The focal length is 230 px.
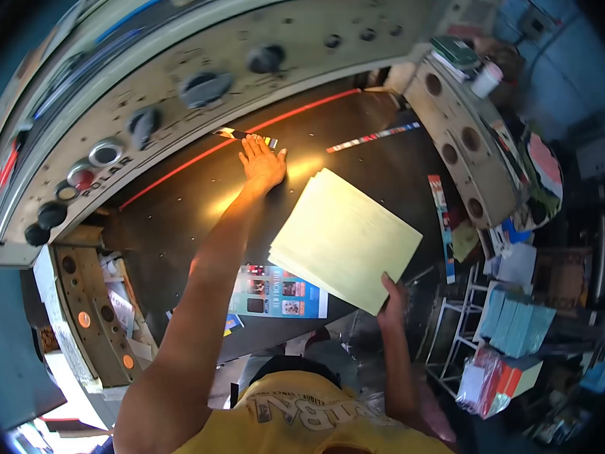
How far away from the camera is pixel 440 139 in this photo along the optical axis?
0.447 m

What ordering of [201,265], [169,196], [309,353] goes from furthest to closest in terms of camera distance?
1. [309,353]
2. [169,196]
3. [201,265]

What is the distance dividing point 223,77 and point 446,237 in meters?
0.624

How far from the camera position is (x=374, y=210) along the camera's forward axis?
1.651 ft

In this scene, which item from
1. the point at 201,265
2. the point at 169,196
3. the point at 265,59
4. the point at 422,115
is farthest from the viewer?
the point at 169,196

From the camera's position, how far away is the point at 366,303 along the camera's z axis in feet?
1.577

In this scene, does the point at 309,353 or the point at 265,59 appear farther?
the point at 309,353

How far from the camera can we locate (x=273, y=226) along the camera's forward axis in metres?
0.636

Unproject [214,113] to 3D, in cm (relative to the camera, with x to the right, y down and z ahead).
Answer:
(-8.7, -11.3, 20.0)

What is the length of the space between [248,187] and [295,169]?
172 mm

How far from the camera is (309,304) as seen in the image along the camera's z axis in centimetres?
55.1

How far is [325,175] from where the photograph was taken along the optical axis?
0.519 meters

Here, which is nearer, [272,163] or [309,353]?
[272,163]

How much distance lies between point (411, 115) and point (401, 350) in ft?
2.070

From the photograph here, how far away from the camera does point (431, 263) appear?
1.329 m

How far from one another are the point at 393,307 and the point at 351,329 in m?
1.044

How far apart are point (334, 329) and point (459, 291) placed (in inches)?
37.27

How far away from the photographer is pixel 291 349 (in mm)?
1414

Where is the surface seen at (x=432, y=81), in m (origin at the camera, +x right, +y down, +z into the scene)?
(0.278, -0.301, 0.359)

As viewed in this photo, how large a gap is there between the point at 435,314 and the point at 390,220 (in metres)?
1.330

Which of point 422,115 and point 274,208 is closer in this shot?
point 422,115

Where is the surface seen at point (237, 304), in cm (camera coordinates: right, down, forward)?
(-16.3, 19.7, 55.1)

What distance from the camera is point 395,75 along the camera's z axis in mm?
438
